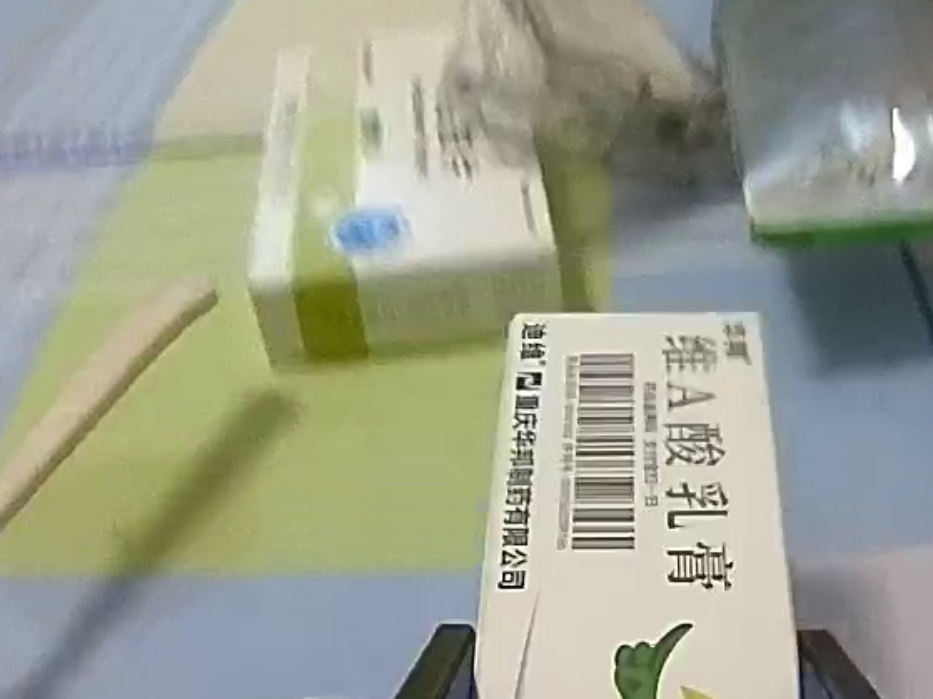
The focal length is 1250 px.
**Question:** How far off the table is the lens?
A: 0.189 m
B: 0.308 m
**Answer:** A

